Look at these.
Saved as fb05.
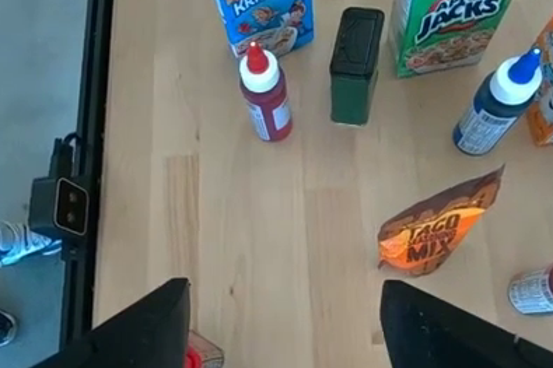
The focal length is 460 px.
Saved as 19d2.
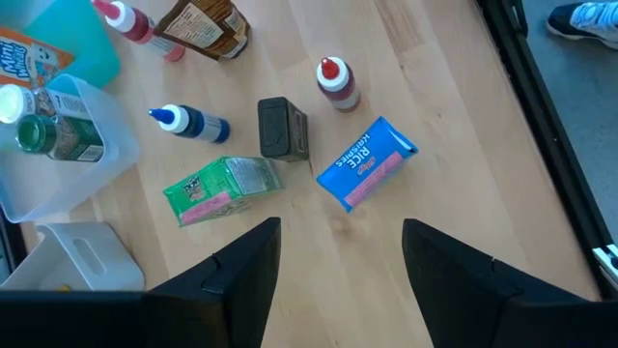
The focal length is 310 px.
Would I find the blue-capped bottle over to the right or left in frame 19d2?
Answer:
left
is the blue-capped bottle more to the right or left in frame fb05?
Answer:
right
